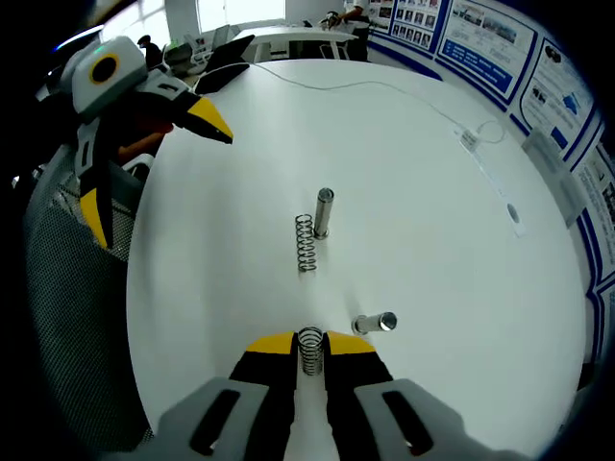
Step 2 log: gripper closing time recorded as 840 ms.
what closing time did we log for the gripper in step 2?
The logged gripper closing time was 840 ms.
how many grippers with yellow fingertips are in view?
There are two grippers with yellow fingertips.
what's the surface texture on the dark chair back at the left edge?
It has a fine mesh texture.
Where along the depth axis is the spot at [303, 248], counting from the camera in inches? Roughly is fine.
7 inches
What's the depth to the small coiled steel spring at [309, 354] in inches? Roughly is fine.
5 inches
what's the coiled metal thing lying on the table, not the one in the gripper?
a metal spring
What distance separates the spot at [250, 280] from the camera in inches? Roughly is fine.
7 inches
